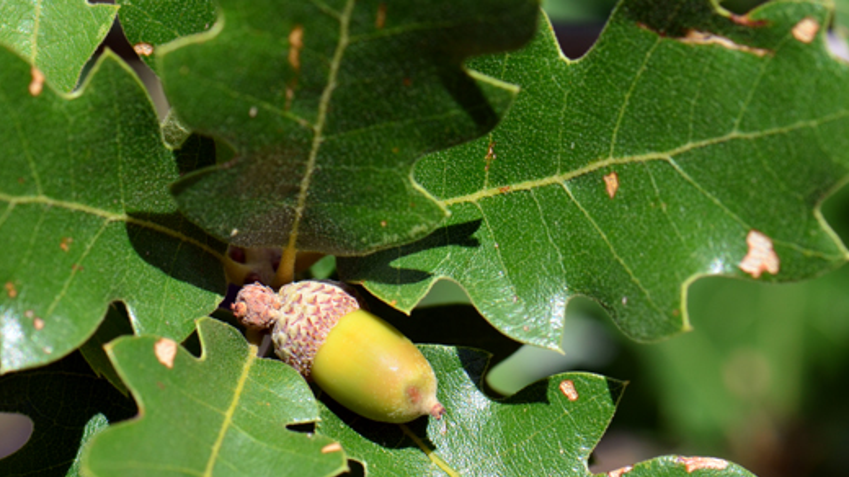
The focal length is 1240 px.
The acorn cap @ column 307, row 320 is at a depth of 13.4 centimetres.
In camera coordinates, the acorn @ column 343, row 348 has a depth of 13.3 centimetres.
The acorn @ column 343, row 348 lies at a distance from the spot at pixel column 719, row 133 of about 4.5 centimetres.
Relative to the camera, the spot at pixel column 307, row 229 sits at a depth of 13.1 centimetres.
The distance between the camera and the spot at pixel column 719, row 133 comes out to 12.5 centimetres.
